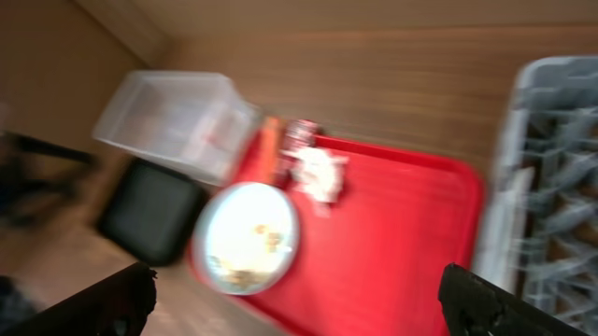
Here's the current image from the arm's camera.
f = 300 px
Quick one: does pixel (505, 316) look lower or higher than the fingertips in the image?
lower
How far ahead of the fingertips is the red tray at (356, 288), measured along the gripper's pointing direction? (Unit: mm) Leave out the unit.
236
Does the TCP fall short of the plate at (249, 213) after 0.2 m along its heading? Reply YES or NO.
YES
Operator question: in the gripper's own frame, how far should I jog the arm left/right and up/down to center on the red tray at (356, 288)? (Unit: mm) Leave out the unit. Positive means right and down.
(+81, +253)
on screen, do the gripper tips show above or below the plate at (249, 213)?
below
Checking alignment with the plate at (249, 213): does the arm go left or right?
left
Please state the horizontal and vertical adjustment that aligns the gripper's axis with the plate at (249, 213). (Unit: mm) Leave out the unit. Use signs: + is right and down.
(-84, +224)
